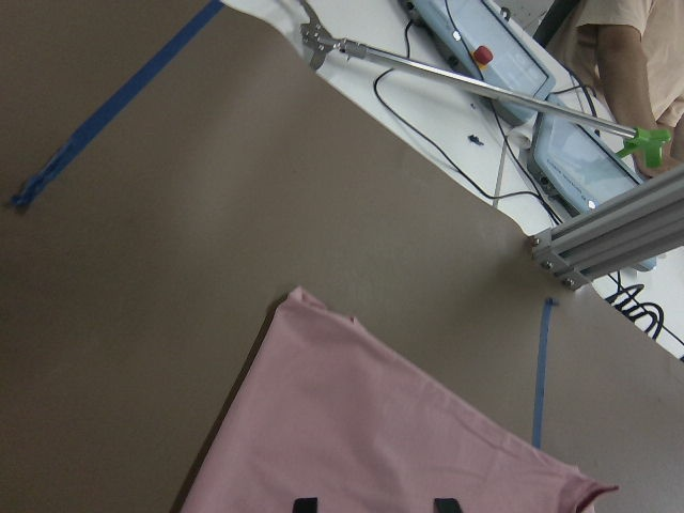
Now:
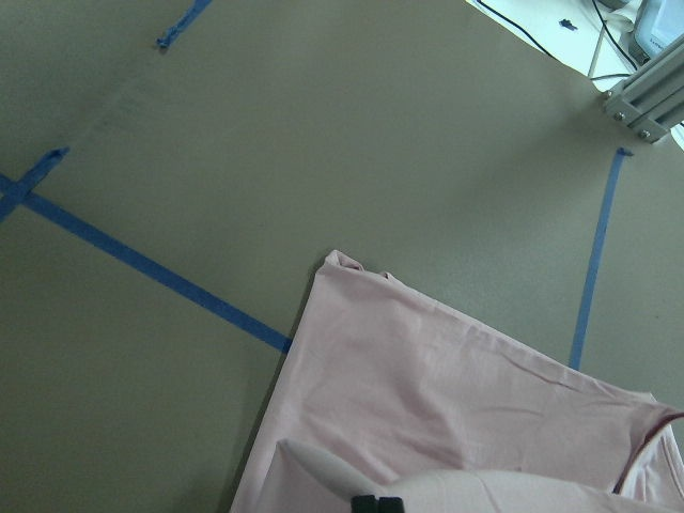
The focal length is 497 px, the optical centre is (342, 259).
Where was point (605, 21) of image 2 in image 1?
[506, 137]
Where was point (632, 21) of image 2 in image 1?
[529, 139]
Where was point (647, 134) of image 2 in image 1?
[571, 282]
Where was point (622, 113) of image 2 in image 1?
[550, 263]
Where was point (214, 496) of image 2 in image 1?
out of view
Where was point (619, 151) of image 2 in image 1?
[547, 301]
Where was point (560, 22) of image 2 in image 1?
[469, 138]
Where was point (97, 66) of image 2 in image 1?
out of view
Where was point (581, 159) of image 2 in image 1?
[517, 315]
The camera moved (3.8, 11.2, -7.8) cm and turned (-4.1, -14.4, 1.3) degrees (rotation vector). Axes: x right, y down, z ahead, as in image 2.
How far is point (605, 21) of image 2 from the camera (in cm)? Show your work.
Same point in image 1: (506, 137)
Lens distortion: small
Without the rotation = (506, 137) rotated by (4.1, 14.4, -1.3) degrees = (663, 74)
Disparity in x = 663 − 605 = 58 px
Pixels from centre = 663 − 342 = 321 px
Depth = (focal length × move right − pixels from centre × move ahead) / disparity = (497 × 3.8 − 321 × (-7.8)) / 58 = (1888.6 − (-2503.8)) / 58 = 4392.4 / 58 = 75.7 cm
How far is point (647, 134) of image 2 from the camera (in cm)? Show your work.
Same point in image 1: (571, 282)
Lens distortion: small
Without the rotation = (571, 282) rotated by (4.1, 14.4, -1.3) degrees = (746, 239)
Disparity in y = 239 − 134 = 105 px
Pixels from centre = 239 − 259 = -20 px
Depth = (focal length × move down − pixels from centre × move ahead) / disparity = (497 × 11.2 − (-20) × (-7.8)) / 105 = (5566.4 − 156) / 105 = 5410.4 / 105 = 51.5 cm
